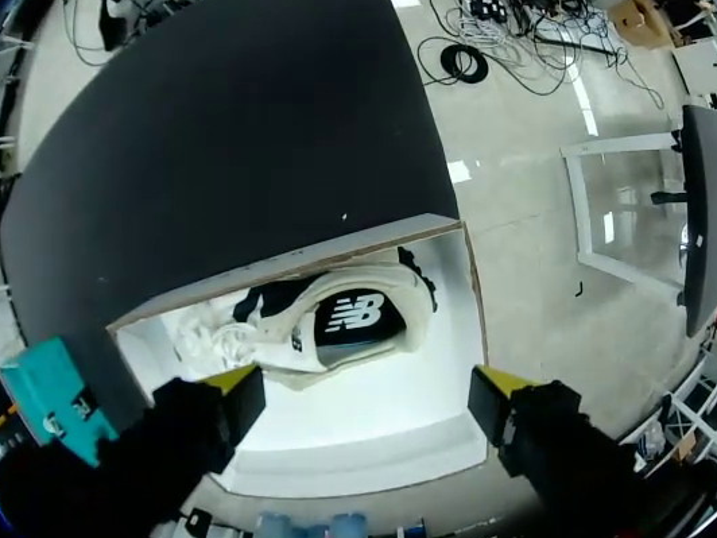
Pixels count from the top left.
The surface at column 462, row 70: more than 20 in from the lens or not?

yep

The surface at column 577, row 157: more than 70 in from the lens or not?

nope

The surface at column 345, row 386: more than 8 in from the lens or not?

yep

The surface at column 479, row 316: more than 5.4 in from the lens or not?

yep

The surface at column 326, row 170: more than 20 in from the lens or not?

nope

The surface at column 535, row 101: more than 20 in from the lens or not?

yep

